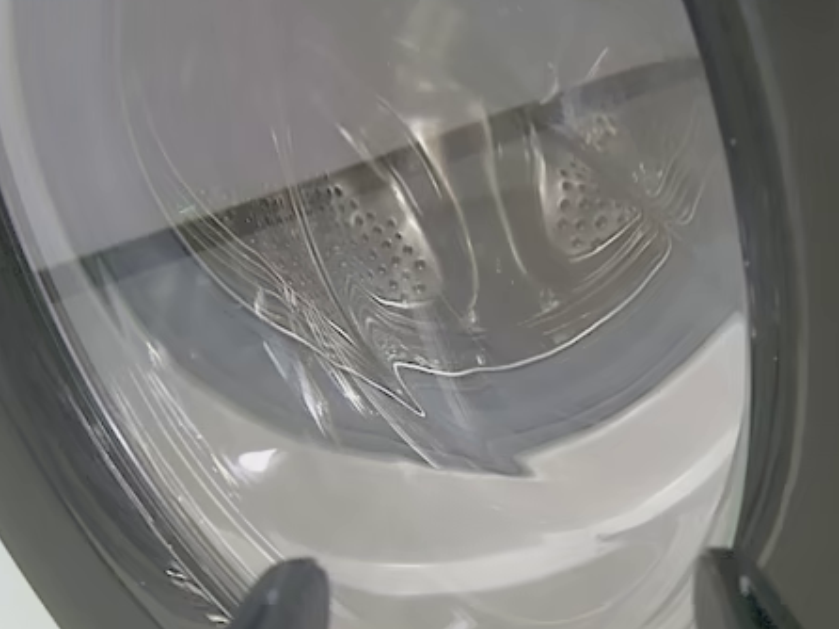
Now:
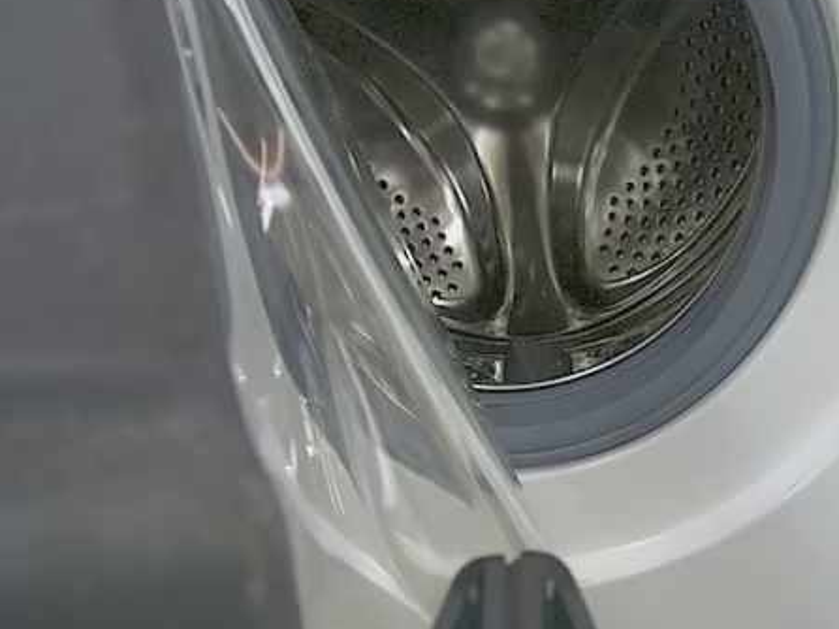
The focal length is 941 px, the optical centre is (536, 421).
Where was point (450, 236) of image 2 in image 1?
[408, 236]
